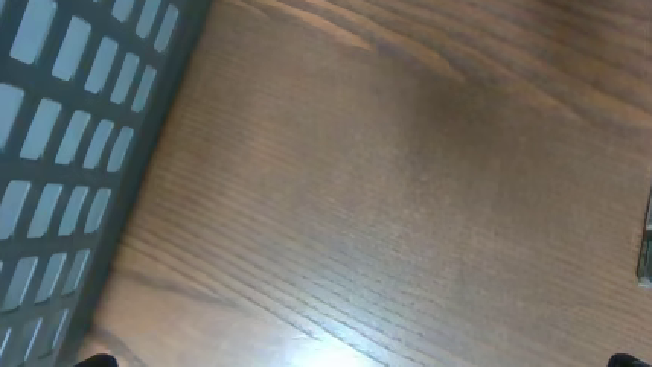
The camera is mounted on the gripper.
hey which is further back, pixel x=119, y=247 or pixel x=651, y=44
Pixel x=119, y=247 sits farther back.
